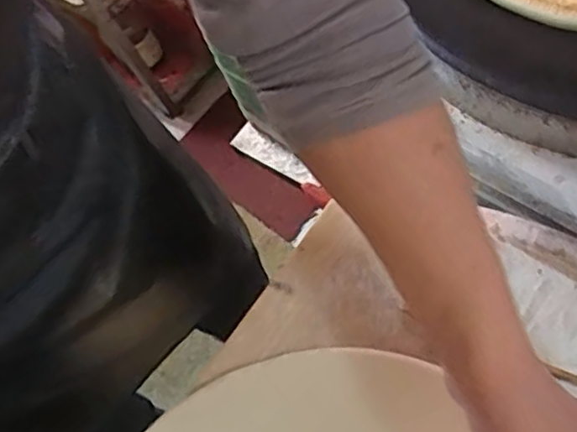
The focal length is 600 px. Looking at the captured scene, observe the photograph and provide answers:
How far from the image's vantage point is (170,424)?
452 millimetres

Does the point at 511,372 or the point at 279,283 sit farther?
the point at 279,283

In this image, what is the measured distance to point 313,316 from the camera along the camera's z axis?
1.515ft

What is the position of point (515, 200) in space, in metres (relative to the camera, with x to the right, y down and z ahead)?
(0.185, -0.011, 0.468)

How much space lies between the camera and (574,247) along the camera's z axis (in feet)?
1.352

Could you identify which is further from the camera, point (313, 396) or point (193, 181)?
point (193, 181)

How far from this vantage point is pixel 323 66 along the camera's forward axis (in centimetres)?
30.3

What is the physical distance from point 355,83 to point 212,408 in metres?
0.264

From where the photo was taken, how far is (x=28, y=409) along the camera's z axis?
27.48 inches

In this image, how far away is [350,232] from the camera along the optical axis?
486mm

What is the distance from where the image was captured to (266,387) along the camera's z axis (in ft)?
1.489

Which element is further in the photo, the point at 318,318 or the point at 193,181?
the point at 193,181

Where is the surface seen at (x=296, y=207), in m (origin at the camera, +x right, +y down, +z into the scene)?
(0.028, -0.023, 1.412)

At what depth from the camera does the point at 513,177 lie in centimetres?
46.9

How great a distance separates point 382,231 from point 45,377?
476 mm

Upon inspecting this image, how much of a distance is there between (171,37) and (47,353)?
1023 millimetres

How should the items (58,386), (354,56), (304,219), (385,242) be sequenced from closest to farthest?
(354,56)
(385,242)
(58,386)
(304,219)

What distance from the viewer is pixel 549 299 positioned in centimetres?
42.4

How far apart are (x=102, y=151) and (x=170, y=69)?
96.1 cm

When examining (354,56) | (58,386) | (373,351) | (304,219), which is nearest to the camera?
(354,56)

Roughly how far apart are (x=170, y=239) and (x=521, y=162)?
41.1 centimetres

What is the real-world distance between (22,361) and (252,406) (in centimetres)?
26.8

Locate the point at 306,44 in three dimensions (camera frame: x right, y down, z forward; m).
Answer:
(0.010, -0.088, 0.304)
